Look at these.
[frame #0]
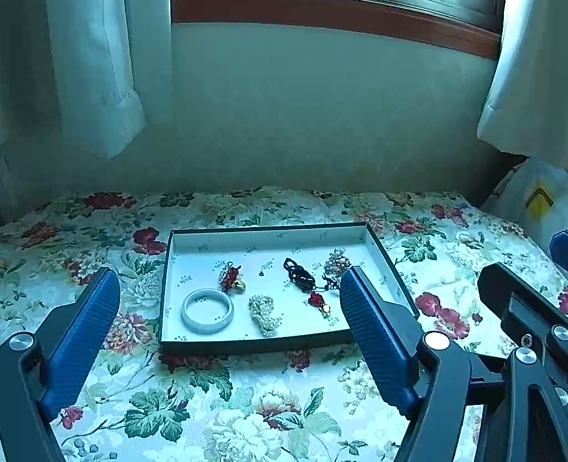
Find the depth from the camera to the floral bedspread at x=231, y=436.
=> 313 millimeters
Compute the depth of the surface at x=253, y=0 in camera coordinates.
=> 536 millimeters
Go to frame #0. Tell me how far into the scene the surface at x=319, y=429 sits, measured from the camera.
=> 328 millimeters
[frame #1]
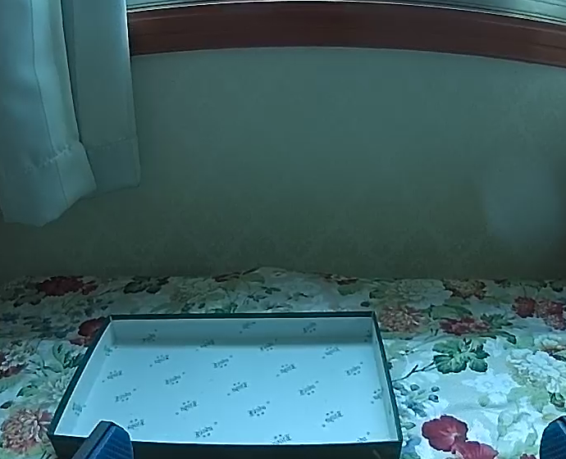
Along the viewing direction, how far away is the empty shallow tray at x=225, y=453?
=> 403 millimeters
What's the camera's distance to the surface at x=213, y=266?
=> 846 millimeters
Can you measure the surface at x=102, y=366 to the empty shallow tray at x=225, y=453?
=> 227 millimeters
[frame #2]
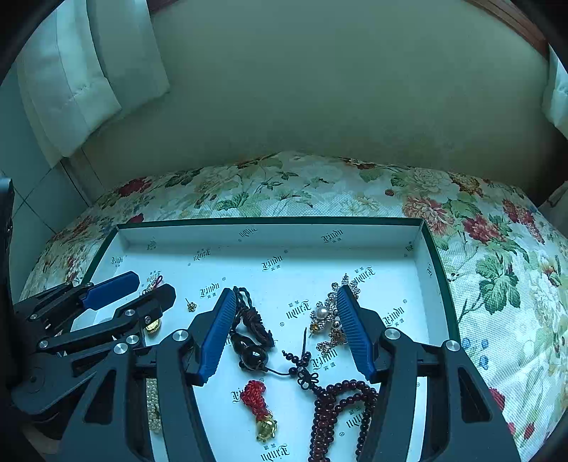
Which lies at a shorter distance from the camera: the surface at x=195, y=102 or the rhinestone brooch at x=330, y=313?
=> the rhinestone brooch at x=330, y=313
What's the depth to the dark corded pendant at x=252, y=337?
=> 144 millimeters
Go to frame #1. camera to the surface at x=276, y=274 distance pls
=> 757 millimeters
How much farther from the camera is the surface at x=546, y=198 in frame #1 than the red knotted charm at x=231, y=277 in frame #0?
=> 283 millimeters
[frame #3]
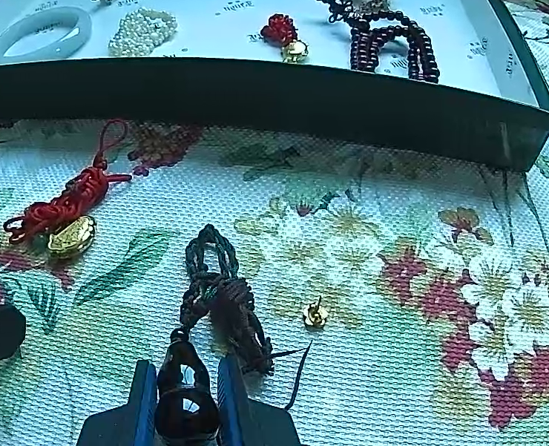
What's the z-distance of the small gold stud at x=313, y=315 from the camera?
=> 143 millimeters
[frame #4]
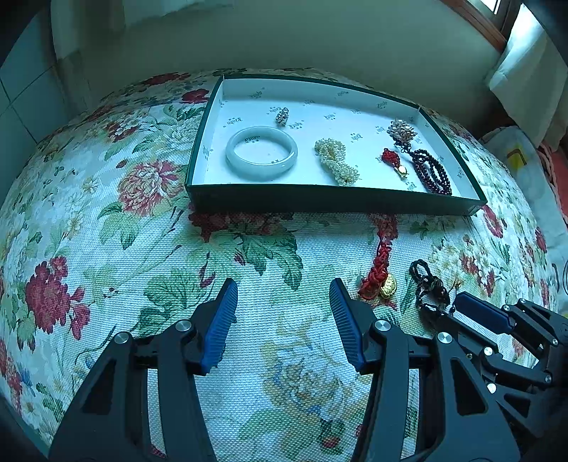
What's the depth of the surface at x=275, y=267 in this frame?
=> 153 millimeters
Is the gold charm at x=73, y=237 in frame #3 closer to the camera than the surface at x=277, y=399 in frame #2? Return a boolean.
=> false
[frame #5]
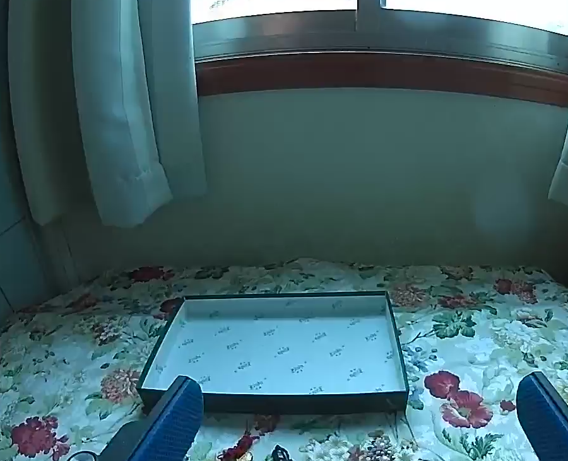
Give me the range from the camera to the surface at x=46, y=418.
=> 421 millimeters
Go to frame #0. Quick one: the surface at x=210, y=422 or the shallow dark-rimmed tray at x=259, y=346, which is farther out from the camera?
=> the shallow dark-rimmed tray at x=259, y=346
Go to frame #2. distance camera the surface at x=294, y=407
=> 109 millimeters
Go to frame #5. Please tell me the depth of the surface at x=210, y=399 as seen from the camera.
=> 416 millimeters
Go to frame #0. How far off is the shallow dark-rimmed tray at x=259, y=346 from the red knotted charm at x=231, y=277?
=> 128 millimeters
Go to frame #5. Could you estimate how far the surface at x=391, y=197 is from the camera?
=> 767 millimeters
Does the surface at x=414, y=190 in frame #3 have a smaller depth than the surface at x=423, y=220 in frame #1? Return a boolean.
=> true
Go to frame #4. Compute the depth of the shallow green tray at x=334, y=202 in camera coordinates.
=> 168 millimeters
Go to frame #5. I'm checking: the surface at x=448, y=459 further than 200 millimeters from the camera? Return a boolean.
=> true
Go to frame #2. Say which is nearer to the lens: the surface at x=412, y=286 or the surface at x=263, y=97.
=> the surface at x=412, y=286
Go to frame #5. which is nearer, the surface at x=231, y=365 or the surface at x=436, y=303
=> the surface at x=231, y=365
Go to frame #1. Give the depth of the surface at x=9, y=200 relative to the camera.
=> 605 millimeters
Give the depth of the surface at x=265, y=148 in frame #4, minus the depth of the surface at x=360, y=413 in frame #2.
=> 113 millimeters
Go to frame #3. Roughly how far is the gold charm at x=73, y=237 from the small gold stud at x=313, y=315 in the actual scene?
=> 89 millimeters
